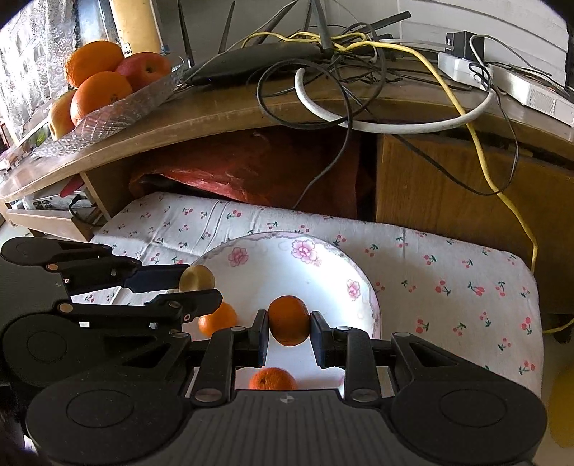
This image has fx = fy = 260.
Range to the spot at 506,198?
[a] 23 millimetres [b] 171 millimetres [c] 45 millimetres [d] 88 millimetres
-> b
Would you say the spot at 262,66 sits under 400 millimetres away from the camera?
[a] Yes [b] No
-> a
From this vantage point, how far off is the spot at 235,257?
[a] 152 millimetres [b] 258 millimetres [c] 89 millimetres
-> b
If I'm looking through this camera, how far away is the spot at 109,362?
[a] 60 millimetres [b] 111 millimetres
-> a
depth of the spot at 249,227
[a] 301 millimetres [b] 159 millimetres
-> a
